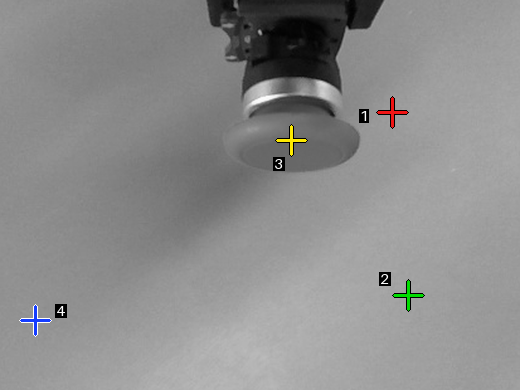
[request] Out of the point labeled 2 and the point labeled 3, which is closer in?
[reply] point labeled 3
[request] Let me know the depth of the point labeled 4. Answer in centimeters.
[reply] 38.3
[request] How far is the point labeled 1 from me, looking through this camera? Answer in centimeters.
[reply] 45.0
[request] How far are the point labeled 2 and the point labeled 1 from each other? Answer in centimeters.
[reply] 16.5
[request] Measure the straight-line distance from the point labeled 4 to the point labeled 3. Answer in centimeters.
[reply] 32.7
